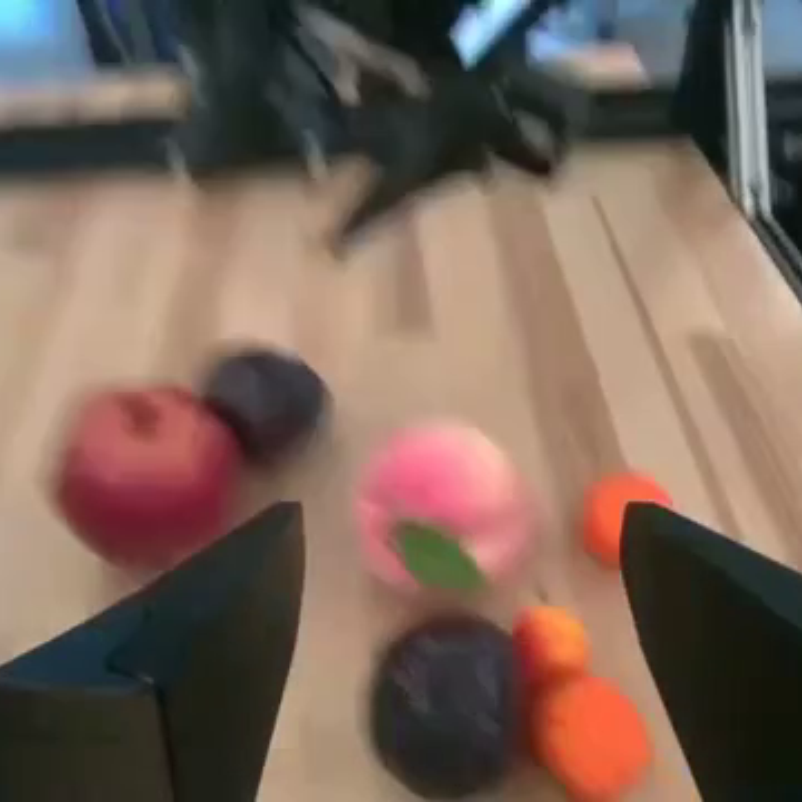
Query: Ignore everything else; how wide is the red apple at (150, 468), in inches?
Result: 2.7 in or so.
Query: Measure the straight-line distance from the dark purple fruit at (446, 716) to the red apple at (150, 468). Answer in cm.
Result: I'd say 15.0 cm.
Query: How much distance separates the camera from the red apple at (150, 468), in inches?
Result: I'd estimate 11.5 in.
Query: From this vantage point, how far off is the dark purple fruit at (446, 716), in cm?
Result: Depth: 24.3 cm.
